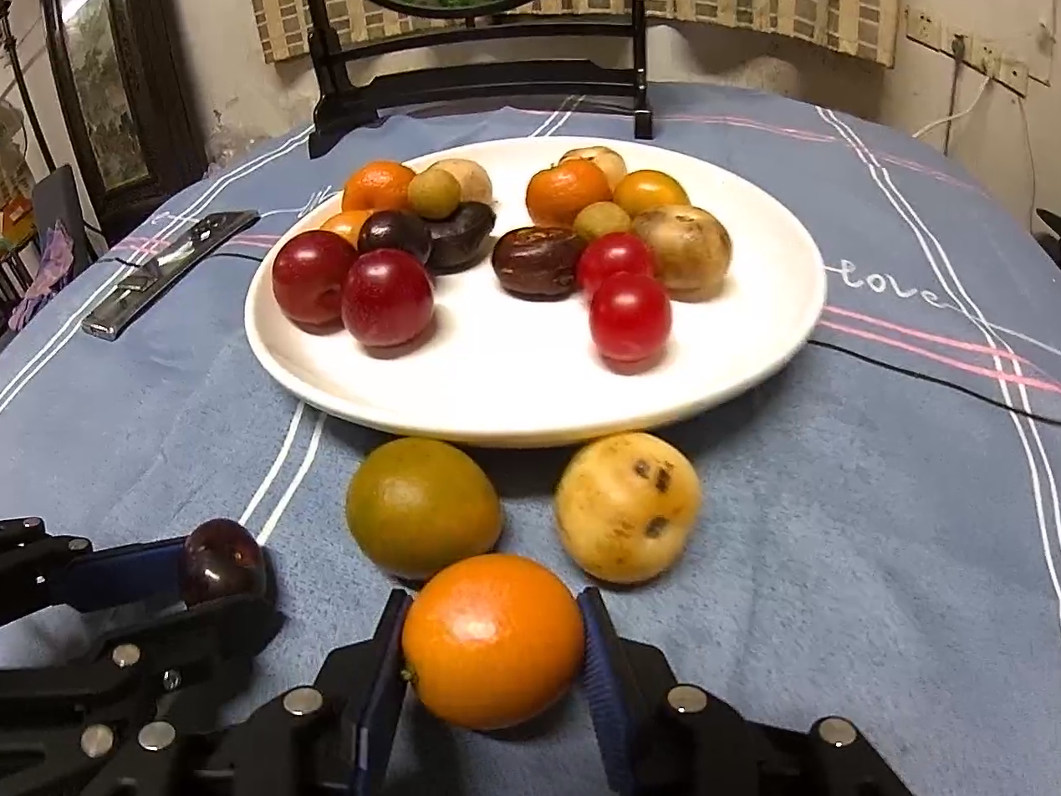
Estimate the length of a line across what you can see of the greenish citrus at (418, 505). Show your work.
Actual size ≈ 3.9 cm
Endpoints: (352, 536), (485, 475)
Apparent size = sqrt((485 - 352)^2 + (536 - 475)^2) = 146 px
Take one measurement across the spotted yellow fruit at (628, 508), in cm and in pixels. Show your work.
Actual size ≈ 3.6 cm
Endpoints: (560, 479), (689, 535)
Apparent size = sqrt((689 - 560)^2 + (535 - 479)^2) = 141 px
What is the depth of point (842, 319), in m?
0.19
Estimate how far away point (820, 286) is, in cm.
15.5
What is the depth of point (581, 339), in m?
0.19
